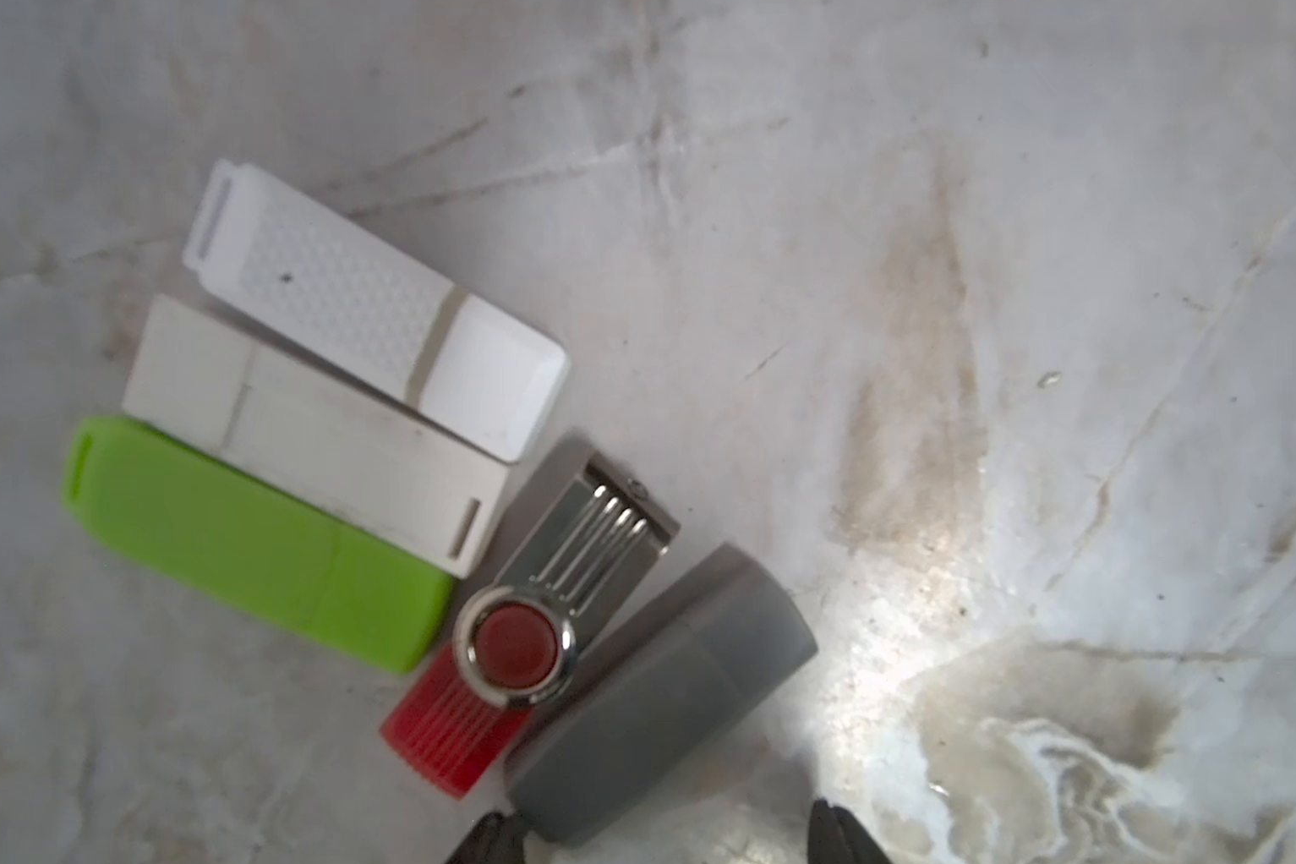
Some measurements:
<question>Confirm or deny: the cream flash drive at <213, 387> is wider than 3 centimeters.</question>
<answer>no</answer>
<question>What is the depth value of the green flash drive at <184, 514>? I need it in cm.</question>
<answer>8 centimeters</answer>
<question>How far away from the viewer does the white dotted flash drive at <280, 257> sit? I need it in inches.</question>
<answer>3 inches</answer>
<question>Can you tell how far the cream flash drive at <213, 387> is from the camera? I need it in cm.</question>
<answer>8 centimeters</answer>
